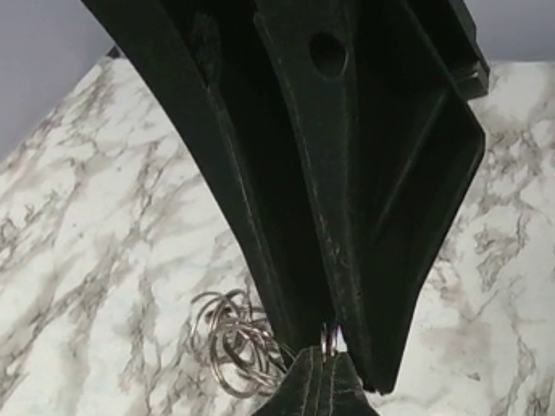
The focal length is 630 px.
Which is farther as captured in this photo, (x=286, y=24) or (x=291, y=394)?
(x=286, y=24)

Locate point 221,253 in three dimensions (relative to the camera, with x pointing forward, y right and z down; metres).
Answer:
(0.597, -0.051, 0.044)

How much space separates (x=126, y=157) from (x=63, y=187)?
0.250 feet

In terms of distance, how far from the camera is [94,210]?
27.36 inches

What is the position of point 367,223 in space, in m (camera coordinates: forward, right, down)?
(0.152, 0.022, 0.004)

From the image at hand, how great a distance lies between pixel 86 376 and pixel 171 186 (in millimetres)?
235

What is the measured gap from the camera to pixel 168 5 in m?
0.153

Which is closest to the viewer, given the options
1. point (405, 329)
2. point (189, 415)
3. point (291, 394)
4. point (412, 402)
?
point (291, 394)

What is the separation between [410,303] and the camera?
16.0cm

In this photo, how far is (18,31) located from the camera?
837 mm

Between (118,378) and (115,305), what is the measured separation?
8.1 centimetres

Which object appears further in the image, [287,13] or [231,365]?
[231,365]

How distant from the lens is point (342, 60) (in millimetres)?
139

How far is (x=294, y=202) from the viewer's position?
168mm

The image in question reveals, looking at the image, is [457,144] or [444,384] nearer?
[457,144]

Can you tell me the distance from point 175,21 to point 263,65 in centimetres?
2.6

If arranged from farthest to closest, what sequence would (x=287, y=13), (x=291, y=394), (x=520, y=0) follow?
1. (x=520, y=0)
2. (x=287, y=13)
3. (x=291, y=394)

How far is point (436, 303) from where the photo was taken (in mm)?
491

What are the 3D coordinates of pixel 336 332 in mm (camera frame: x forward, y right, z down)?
(166, 16, 33)

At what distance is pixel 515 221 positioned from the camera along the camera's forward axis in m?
0.533

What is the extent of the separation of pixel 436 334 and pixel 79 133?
53.6cm

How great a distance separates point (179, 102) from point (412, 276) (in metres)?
0.073

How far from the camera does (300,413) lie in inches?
3.92
